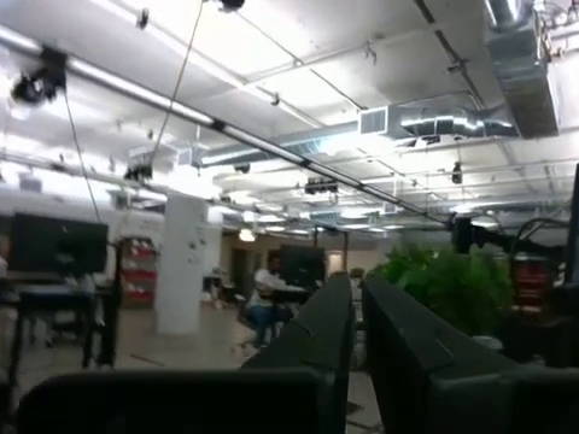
### please estimate depth for pixel [298, 25]
Report lengths in meters. Roughly is fine. Reply in plain English.
Approximately 2.6 m.

### Is pixel [345, 238] less than 2 m out from the lens? True or false?
false

### Work out how far pixel [363, 171] is from pixel [147, 176]. Report lengths in meters. Roughly is fine. Reply in plain English.
Around 2.5 m, point to point.

### Estimate depth: pixel [370, 306]. Report lengths in meters. Roughly is fine. Reply in plain English.
I'd say 0.1 m.

### How far is pixel [136, 82] from me, looking through this camera, in meters? Roughly is fine. Reply in plain English.
3.4 m.

### Please compute the straight-line distance between pixel [136, 82] and pixel [298, 25]. Report lengths in meters. Roughly is fine. Reply in plain English.
Roughly 1.5 m in a straight line.

### What distance is pixel [147, 176] from the camera at, in meters? Roughly is fine. Reply in plain English.
Approximately 4.8 m.

### How far from the camera would you say pixel [220, 245] is, in meters? Roughly is fine. Reply in plain English.
Maybe 4.8 m.

